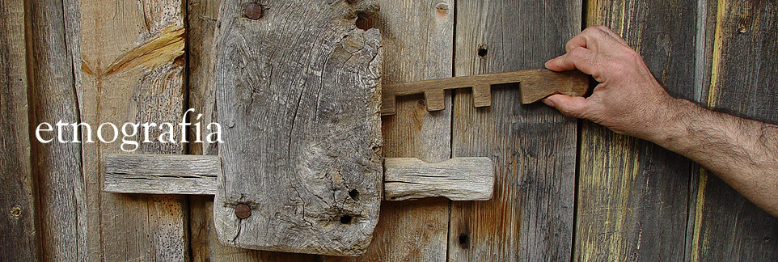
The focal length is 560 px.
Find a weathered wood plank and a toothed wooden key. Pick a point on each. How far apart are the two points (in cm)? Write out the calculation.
Weathered wood plank: at (210, 166), depth: about 59.1 cm
Toothed wooden key: at (483, 88), depth: about 61.2 cm
Gap across the image: about 30.3 cm
Depth gap = 61.2 - 59.1 = 2.1 cm
Total distance = sqrt(gap across the image^2 + depth gap^2) = sqrt(30.3^2 + 2.1^2) = 30.4 cm
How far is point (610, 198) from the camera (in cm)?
64.7
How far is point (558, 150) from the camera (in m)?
0.642
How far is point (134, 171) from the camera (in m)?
0.594
